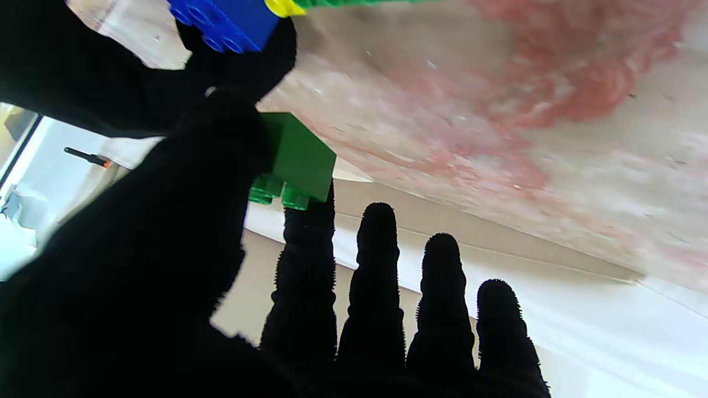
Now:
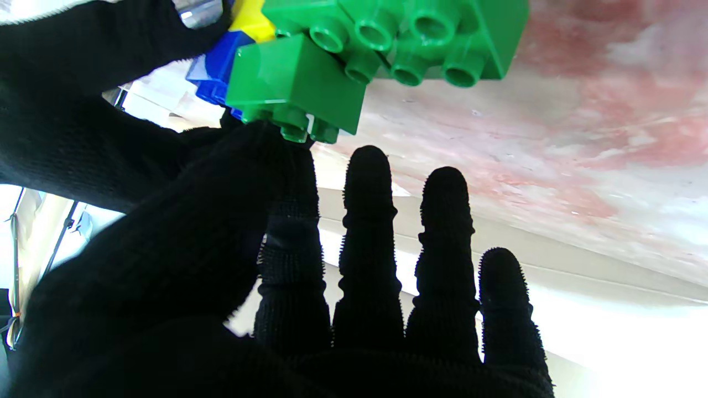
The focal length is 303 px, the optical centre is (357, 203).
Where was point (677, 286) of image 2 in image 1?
[603, 267]
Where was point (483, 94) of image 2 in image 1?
[436, 41]
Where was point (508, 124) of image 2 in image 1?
[457, 77]
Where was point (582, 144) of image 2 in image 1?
[518, 98]
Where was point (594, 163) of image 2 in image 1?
[528, 121]
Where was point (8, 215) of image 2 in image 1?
out of view
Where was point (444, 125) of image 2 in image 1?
[404, 83]
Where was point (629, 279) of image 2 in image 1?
[563, 261]
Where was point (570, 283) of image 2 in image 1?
[513, 264]
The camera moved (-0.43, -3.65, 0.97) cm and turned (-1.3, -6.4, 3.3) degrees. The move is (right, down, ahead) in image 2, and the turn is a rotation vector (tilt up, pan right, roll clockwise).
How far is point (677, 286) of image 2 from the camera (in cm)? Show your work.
In image 1: (603, 267)
Lens distortion: too large to triangulate
Depth: about 29.8 cm
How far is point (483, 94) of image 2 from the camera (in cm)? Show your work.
In image 1: (436, 41)
Lens distortion: small
Without the rotation = (436, 41) rotated by (1.3, 6.4, -3.3) degrees = (464, 21)
Parallax in y = 21 - 94 = -73 px
Pixels from centre = 21 - 203 = -182 px
Depth = (focal length * move down - pixels from centre * move ahead) / parallax = (303 * (-3.65) - (-182) * 0.97) / (-73) = (-1105.95 - (-176.54)) / (-73) = -929.41 / (-73) = 12.7 cm
